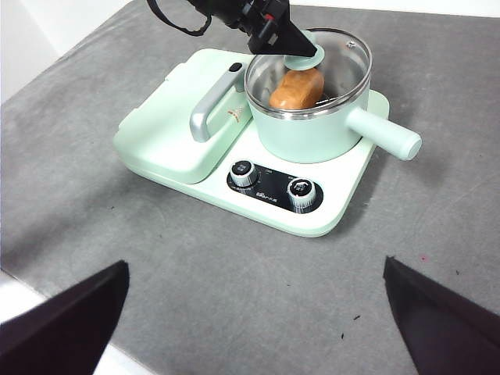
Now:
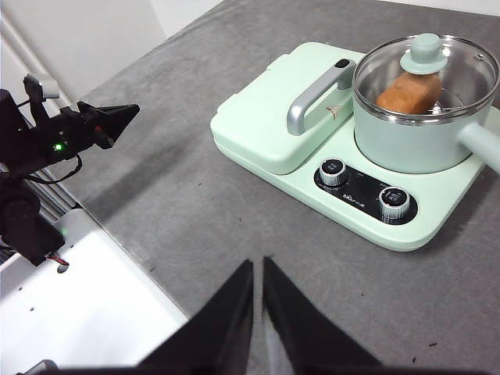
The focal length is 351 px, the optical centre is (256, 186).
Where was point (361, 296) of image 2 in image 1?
[287, 286]
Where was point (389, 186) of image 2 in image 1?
[296, 178]
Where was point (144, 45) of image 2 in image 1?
[36, 69]
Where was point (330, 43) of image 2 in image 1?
[226, 48]
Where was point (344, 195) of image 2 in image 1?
[258, 193]
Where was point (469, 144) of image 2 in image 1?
[357, 128]
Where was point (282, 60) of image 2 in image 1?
[179, 69]
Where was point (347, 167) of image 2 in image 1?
[255, 166]
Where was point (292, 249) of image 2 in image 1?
[217, 255]
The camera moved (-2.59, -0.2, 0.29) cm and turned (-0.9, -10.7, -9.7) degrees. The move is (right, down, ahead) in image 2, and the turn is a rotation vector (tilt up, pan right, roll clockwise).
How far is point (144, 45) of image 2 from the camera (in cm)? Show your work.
Match in image 1: (36, 69)
Lens distortion: small
Corrected for the turn = (36, 69) rotated by (0.9, 10.7, 9.7) degrees = (138, 46)
Shift in x = 138 - 144 = -6 px, too small to triangulate
Depth by eye ≈ 158.3 cm
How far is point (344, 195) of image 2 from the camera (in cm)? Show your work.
Match in image 1: (258, 193)
Lens distortion: small
Corrected for the turn = (258, 193) rotated by (0.9, 10.7, 9.7) degrees = (323, 193)
Shift in x = 323 - 344 = -21 px
Pixels from centre = 323 - 256 = 67 px
Depth = (focal length · move right - pixels from centre · move ahead) / shift = (351 · (-2.59) - 67 · 0.29) / (-21) = (-909.09 - 19.43) / (-21) = -928.52 / (-21) = 44.2 cm
